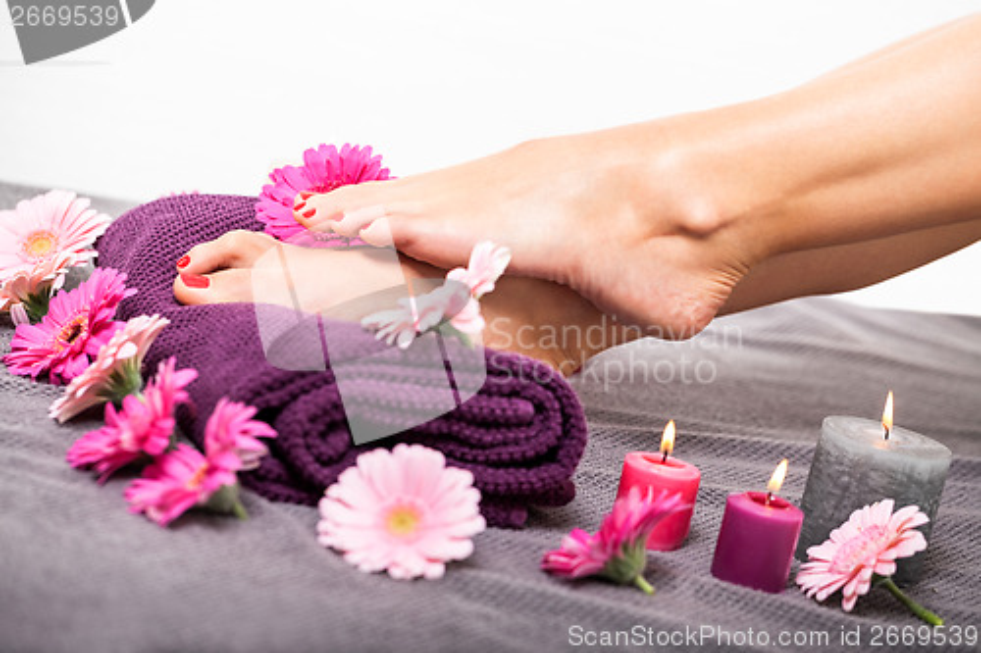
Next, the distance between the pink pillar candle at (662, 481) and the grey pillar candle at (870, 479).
10.2 centimetres or so.
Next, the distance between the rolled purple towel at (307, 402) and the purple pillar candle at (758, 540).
21.7 centimetres or so.
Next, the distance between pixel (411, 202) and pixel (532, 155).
7.6 centimetres or so.
